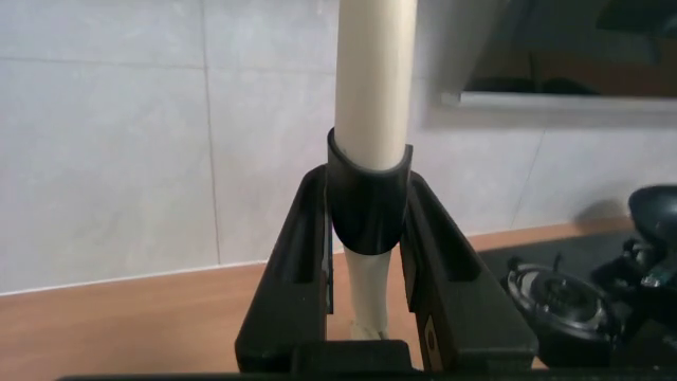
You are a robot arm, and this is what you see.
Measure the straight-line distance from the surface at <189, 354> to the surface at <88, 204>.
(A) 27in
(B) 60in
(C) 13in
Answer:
(C)
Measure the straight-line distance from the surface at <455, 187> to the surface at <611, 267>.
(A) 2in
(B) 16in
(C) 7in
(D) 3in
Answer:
(B)
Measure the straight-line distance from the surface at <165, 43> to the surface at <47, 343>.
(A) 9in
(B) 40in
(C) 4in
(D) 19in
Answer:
(D)
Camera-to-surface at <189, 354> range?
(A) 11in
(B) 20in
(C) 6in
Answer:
(B)
